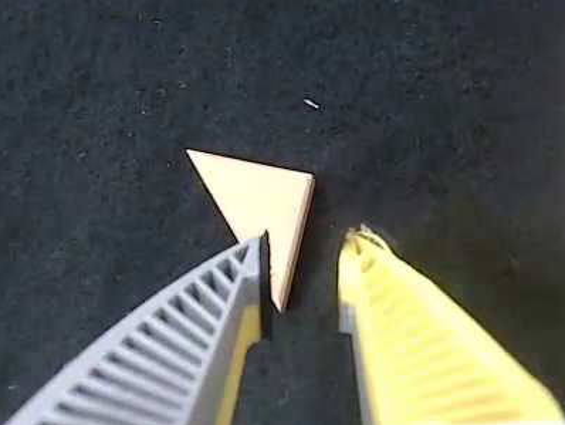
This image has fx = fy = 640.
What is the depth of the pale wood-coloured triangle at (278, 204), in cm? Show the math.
Real span ≈ 2.4 cm
Edge pixels: (232, 231), (315, 183)
Apparent span = √((315 − 232)² + (231 − 183)²) = 96 px
Distance from the camera = focal length × real span ÷ apparent span = 640 × 2.4 ÷ 96 = 16.0 cm
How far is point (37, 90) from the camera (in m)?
0.193
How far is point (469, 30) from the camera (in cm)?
17.9
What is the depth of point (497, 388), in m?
0.092
